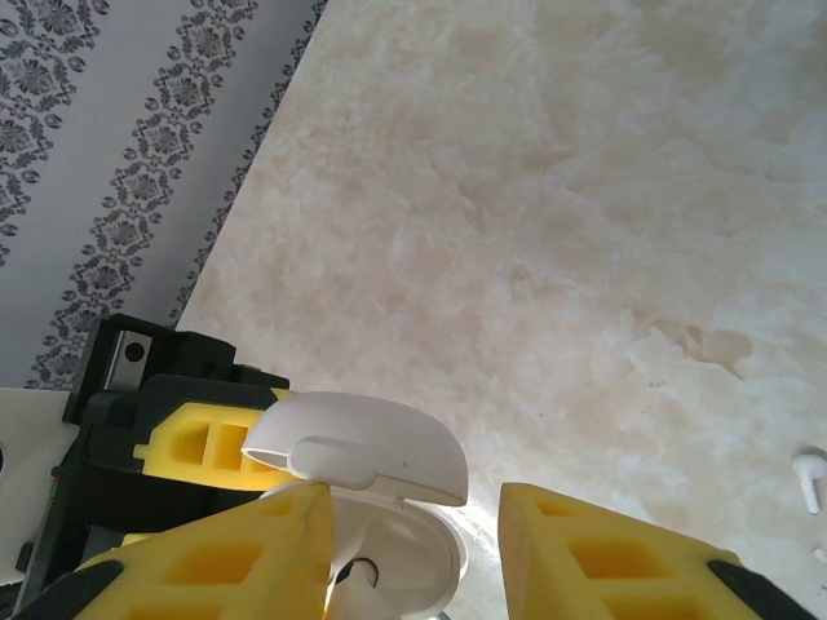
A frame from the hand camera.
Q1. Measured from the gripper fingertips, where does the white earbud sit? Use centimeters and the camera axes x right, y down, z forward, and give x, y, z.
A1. (22.9, 5.3, 20.3)

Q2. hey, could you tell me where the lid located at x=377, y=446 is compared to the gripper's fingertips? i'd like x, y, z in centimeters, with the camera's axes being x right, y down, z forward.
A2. (-0.8, -1.0, 0.6)

